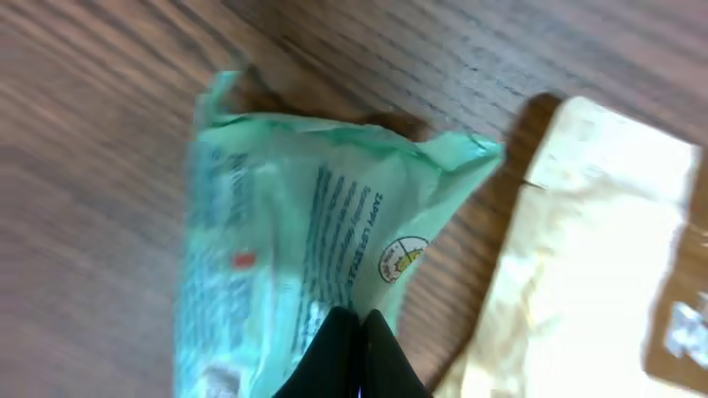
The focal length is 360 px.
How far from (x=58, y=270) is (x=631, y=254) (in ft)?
0.601

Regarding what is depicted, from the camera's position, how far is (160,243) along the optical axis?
0.405 ft

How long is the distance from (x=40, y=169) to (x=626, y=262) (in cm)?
17.8

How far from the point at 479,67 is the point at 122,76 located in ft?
0.350

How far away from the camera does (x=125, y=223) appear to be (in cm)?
12.1

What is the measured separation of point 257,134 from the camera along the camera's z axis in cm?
10.9

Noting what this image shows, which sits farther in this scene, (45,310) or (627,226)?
(45,310)

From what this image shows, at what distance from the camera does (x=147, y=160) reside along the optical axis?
114 mm

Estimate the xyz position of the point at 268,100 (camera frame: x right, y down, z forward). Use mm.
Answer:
(-26, -30, 109)

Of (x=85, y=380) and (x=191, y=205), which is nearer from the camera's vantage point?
(x=191, y=205)

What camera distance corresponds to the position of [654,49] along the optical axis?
4.16 inches

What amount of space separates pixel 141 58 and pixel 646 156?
149 millimetres

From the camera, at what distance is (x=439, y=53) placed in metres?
0.105

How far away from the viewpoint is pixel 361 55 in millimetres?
105

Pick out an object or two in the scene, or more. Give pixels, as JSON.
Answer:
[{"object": "green packet", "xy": [299, 243]}]

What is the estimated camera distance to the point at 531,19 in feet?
0.337

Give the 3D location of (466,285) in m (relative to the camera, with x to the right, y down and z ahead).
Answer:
(0.040, 0.031, 0.130)

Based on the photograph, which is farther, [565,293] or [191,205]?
[191,205]
